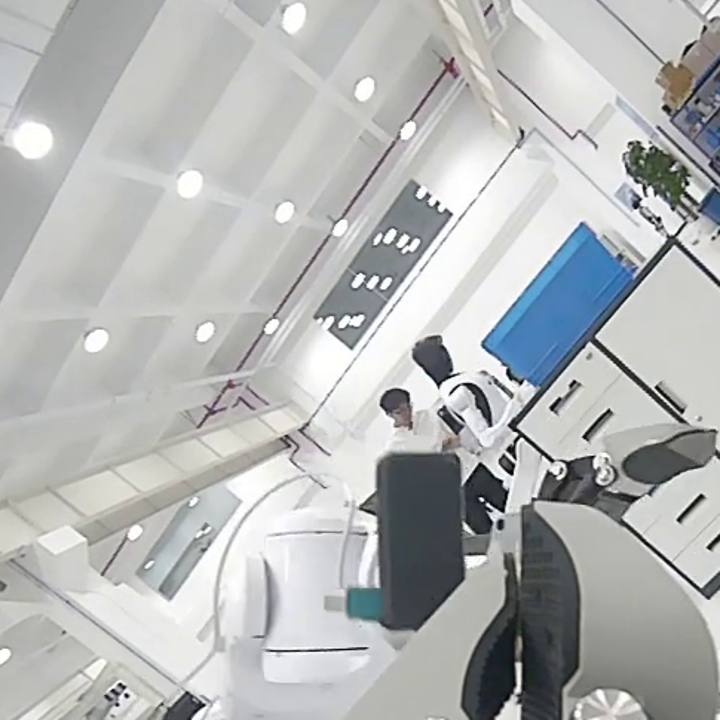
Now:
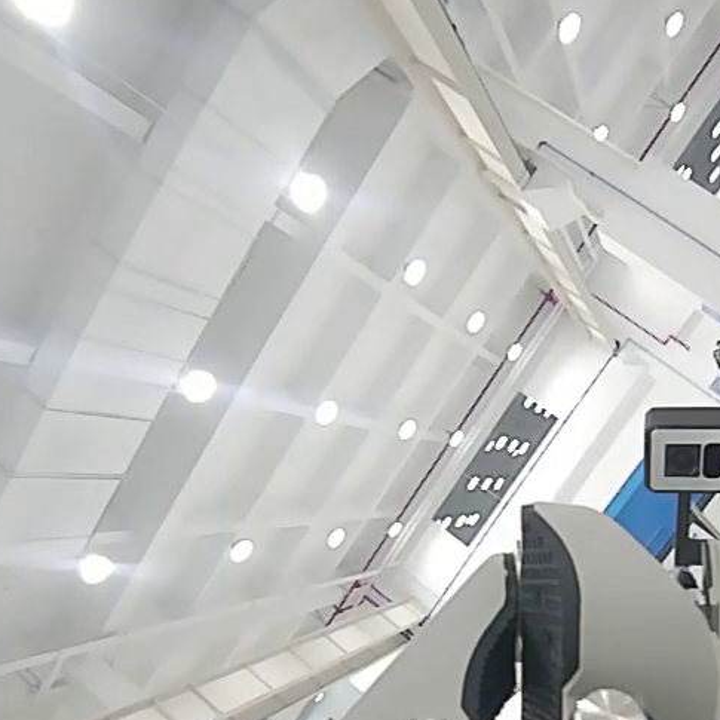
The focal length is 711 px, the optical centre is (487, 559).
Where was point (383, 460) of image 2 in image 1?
[257, 247]
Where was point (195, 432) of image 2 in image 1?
[31, 197]
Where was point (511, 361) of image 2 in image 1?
[403, 141]
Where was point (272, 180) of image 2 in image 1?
out of view
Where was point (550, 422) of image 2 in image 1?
[443, 218]
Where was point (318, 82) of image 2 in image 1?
out of view
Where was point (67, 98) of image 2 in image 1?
out of view
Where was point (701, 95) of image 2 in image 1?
out of view
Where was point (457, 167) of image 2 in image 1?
out of view
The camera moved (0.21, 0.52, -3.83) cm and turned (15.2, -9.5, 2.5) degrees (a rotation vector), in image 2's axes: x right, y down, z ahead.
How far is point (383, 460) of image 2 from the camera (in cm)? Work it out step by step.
Match in image 1: (257, 247)
Lens distortion: too large to triangulate
Estimated depth ~ 640.0 cm
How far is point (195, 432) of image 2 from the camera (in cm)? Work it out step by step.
Match in image 1: (31, 197)
Lens distortion: too large to triangulate
Estimated depth ~ 440.9 cm
